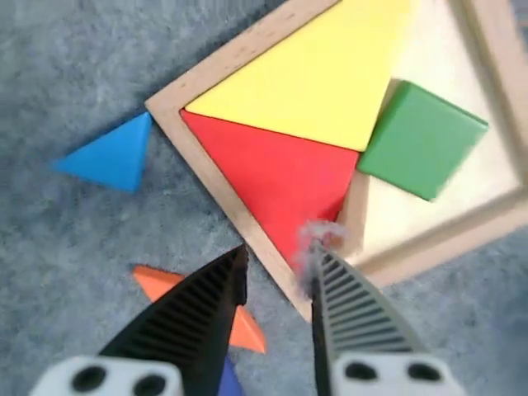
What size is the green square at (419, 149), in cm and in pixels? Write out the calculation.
Actual size ≈ 3.4 cm
Edge pixels: (400, 186), (445, 101)
Size in pixels = √((445 − 400)² + (186 − 101)²) = 96 px
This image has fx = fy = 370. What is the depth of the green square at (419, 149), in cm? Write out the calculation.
Distance = focal length × actual size / size in pixels = 370 × 3.4 / 96 = 13.1 cm
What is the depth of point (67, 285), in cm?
18.9
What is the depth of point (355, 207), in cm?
14.8
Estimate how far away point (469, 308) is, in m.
0.177
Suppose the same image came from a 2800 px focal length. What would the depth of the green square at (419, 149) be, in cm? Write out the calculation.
Distance = focal length × actual size / size in pixels = 2800 × 3.4 / 96 = 99.2 cm
